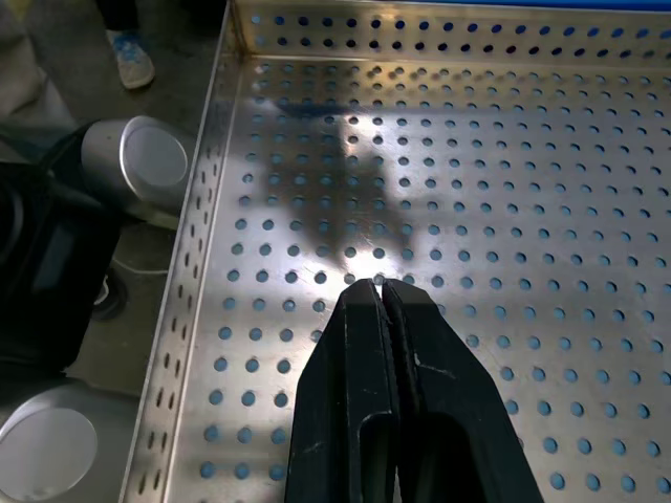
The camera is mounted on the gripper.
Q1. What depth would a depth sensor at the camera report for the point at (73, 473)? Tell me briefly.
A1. I'd say 277 millimetres.

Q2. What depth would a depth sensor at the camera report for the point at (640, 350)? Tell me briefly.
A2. I'd say 197 millimetres.

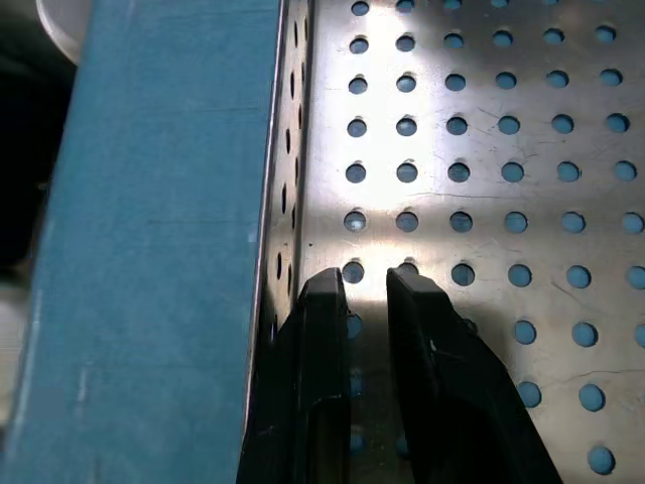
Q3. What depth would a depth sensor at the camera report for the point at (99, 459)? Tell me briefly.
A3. I'd say 91 millimetres.

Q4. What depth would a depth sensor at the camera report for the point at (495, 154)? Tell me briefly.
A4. I'd say 129 millimetres.

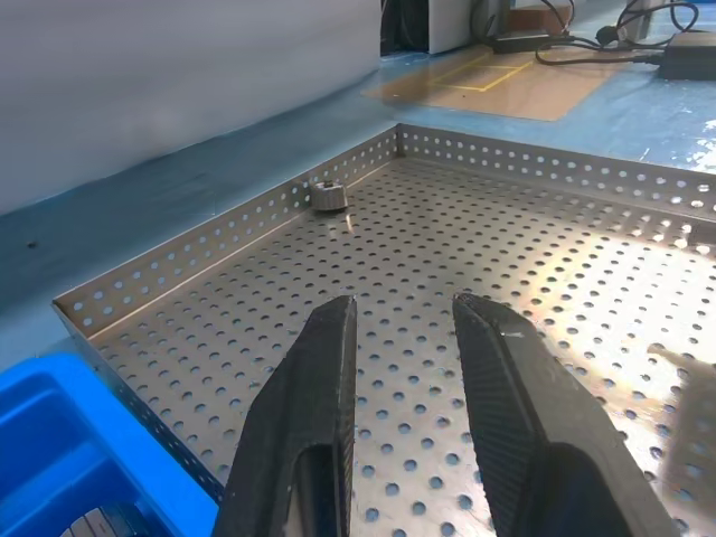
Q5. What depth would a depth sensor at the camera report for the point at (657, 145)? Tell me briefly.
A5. I'd say 465 millimetres.

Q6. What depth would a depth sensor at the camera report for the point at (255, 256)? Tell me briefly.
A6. I'd say 358 millimetres.

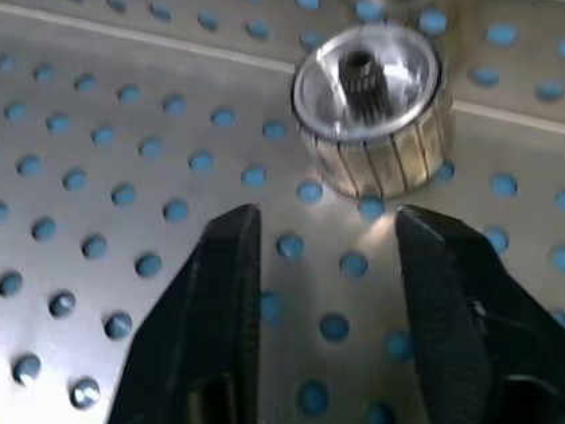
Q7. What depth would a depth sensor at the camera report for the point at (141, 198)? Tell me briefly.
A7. I'd say 135 millimetres.

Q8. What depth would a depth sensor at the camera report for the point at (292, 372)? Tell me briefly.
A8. I'd say 114 millimetres.

